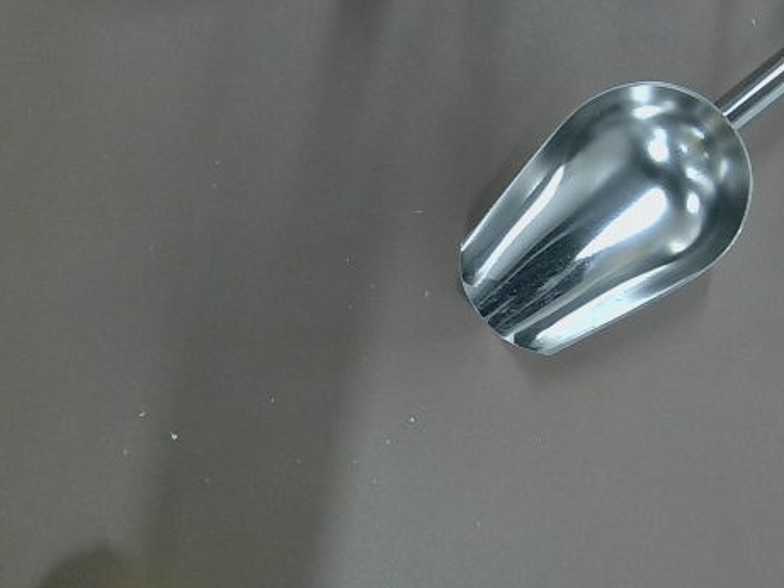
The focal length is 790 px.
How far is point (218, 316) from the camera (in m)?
0.395
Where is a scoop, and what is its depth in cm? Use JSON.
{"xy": [611, 226], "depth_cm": 38.0}
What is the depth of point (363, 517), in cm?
39.0
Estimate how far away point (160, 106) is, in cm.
40.2
